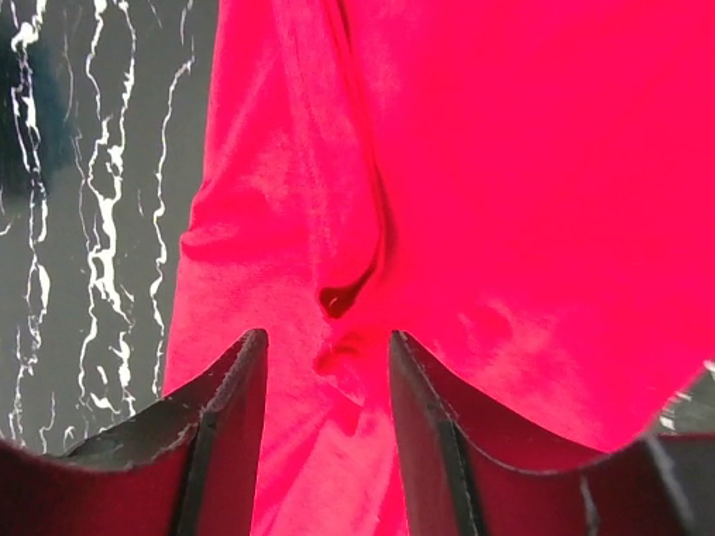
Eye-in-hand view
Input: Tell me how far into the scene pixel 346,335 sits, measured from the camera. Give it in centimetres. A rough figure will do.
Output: 22 centimetres
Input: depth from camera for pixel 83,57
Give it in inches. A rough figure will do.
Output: 10 inches
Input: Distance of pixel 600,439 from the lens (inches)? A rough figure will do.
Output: 8 inches
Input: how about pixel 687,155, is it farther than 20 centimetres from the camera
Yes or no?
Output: no
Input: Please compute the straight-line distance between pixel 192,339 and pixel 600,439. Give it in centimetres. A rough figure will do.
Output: 18 centimetres
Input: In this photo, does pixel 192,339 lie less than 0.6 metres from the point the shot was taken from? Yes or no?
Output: yes
